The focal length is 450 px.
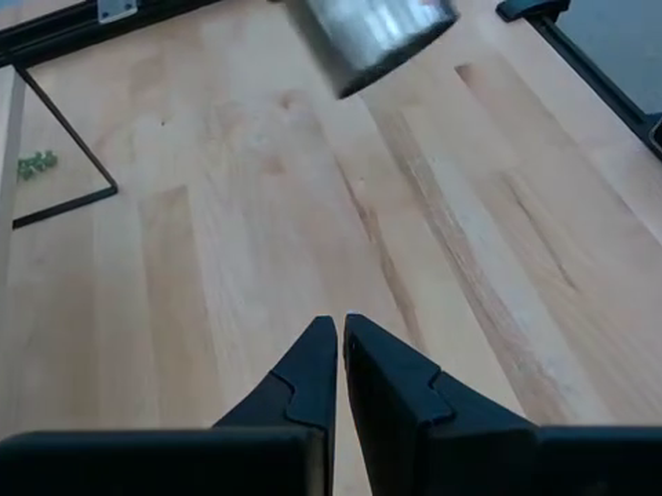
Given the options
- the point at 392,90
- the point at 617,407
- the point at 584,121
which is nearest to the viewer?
the point at 617,407

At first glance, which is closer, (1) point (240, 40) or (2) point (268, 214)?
(2) point (268, 214)

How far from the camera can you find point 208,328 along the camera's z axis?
1.101 ft

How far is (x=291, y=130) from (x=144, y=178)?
0.15 meters

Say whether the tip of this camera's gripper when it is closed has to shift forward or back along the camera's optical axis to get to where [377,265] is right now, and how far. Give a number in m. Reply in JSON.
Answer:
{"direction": "forward", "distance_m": 0.238}

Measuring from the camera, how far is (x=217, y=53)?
50.7 centimetres

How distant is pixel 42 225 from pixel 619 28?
586mm

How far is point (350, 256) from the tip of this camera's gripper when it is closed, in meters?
0.24

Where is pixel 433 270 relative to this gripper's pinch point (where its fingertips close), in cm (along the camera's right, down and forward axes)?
(7.5, -0.3, 23.0)

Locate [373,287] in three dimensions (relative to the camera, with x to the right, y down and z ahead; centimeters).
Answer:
(3.1, 2.9, 33.8)

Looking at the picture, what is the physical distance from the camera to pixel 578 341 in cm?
30.3

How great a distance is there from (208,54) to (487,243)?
377mm

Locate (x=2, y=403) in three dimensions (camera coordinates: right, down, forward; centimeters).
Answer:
(-25.6, 12.1, 32.2)

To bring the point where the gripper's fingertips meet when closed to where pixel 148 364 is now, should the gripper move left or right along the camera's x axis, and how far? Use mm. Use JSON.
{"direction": "left", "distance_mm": 139}

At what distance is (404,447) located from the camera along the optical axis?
2.59 inches

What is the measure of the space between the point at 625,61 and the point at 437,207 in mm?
232

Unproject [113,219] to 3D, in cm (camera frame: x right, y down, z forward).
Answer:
(-20.4, -2.7, 40.1)

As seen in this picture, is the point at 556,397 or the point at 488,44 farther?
the point at 488,44

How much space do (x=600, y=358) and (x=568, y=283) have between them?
5.4cm

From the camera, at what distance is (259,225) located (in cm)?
37.9

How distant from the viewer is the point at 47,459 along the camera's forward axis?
3.3cm

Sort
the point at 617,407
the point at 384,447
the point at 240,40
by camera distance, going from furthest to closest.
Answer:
the point at 240,40 > the point at 617,407 > the point at 384,447

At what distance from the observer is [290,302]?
34.0cm

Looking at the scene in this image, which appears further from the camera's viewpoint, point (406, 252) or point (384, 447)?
point (406, 252)

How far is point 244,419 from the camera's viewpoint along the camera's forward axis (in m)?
0.06

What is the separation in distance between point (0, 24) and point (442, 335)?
72.6cm

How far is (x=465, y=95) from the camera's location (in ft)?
1.40
